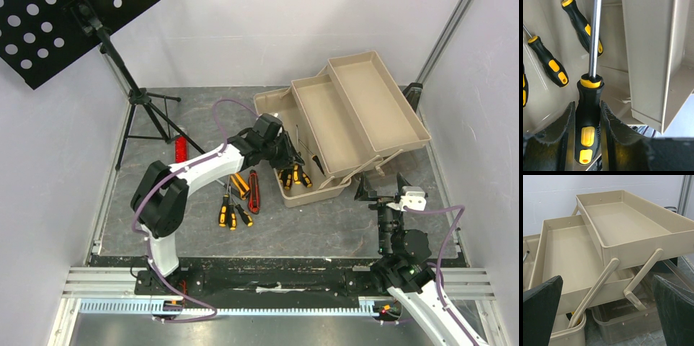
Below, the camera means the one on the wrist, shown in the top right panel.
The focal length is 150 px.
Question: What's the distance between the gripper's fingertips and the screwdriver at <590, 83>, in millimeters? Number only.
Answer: 34

